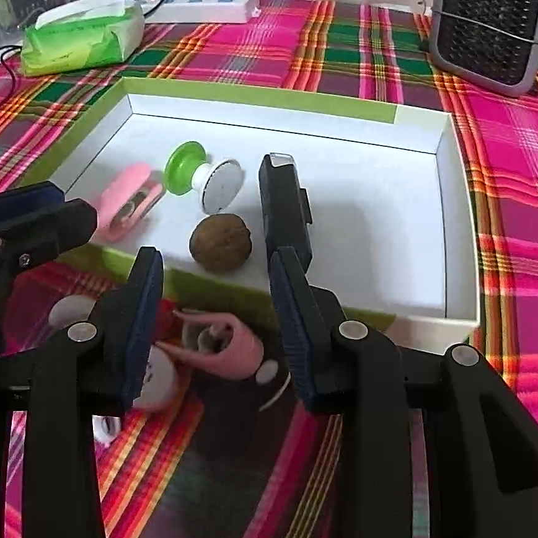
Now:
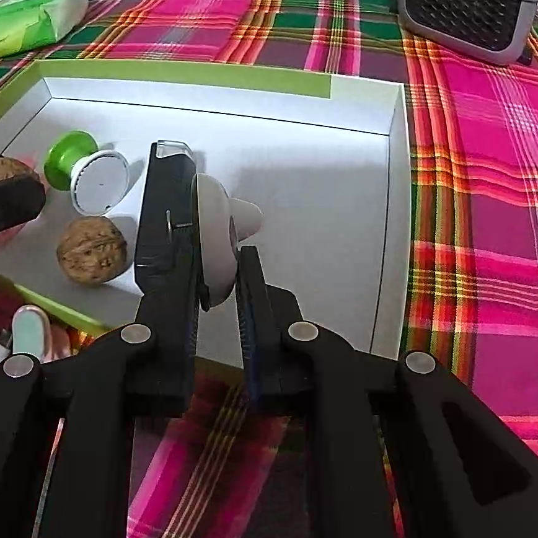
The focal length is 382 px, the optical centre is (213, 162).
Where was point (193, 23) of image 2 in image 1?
[252, 53]
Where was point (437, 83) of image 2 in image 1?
[465, 112]
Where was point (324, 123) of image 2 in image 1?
[387, 143]
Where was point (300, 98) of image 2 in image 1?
[368, 122]
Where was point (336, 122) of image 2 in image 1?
[396, 143]
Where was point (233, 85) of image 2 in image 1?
[311, 109]
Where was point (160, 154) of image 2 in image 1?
[274, 163]
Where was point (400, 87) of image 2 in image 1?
[447, 115]
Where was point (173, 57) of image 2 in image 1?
[243, 82]
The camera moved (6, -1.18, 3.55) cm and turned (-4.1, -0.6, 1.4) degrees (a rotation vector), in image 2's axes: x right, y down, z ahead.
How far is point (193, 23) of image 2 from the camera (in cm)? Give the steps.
Match in image 1: (252, 53)
Lens distortion: too large to triangulate
Depth by eye ≈ 34.1 cm
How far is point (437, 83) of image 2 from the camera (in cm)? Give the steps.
Match in image 1: (465, 112)
Lens distortion: too large to triangulate
Depth by eye ≈ 23.2 cm
